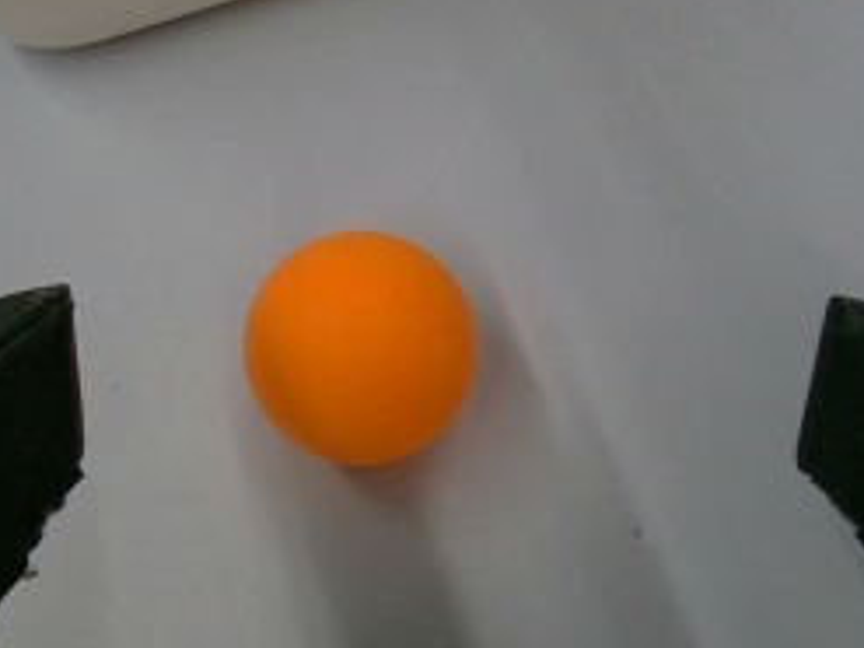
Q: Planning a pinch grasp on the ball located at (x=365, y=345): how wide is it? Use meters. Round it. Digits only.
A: 0.04
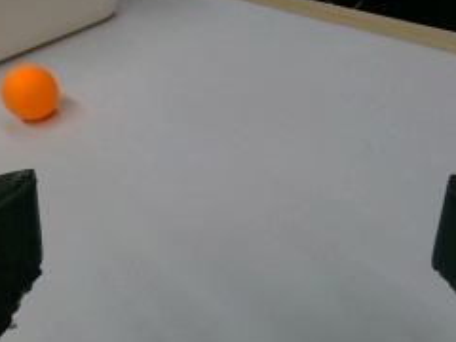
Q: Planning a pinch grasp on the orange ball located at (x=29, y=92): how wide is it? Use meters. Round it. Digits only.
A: 0.04
